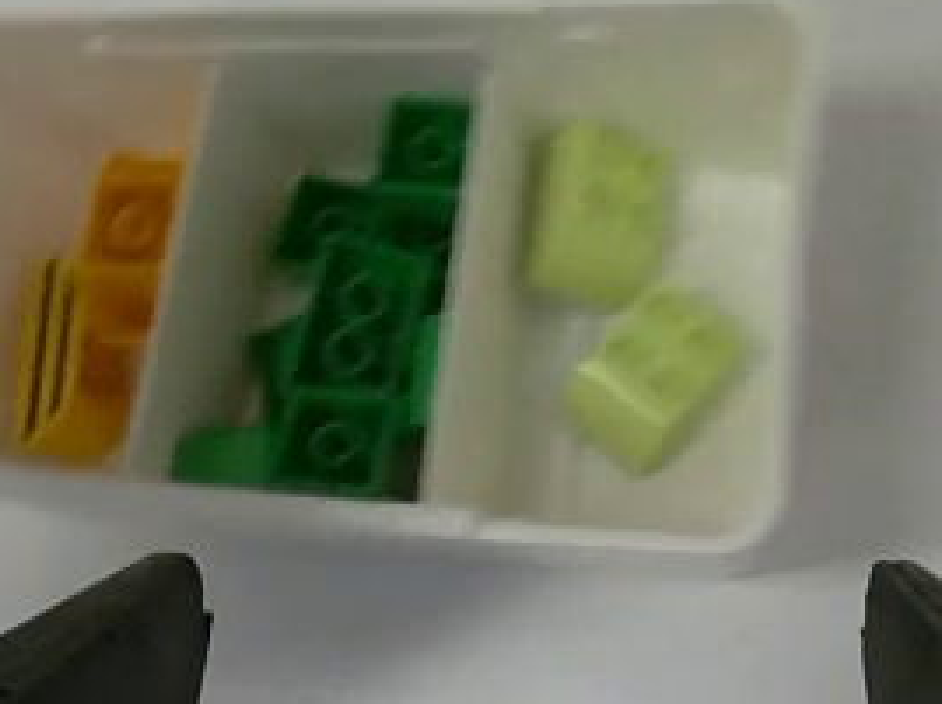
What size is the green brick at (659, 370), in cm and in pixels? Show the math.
Actual size: about 5.1 cm
Endpoints: (599, 447), (709, 306)
Size in pixels = sqrt((709 - 599)^2 + (447 - 306)^2) = 179 px
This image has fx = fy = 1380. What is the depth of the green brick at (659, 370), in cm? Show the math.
Distance = focal length * actual size / size in pixels = 1380 * 5.1 / 179 = 39.3 cm
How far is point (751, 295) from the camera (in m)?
0.414
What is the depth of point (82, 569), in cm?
44.4
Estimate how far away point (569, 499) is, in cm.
40.9
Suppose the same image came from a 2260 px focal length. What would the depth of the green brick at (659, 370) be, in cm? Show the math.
Distance = focal length * actual size / size in pixels = 2260 * 5.1 / 179 = 64.4 cm
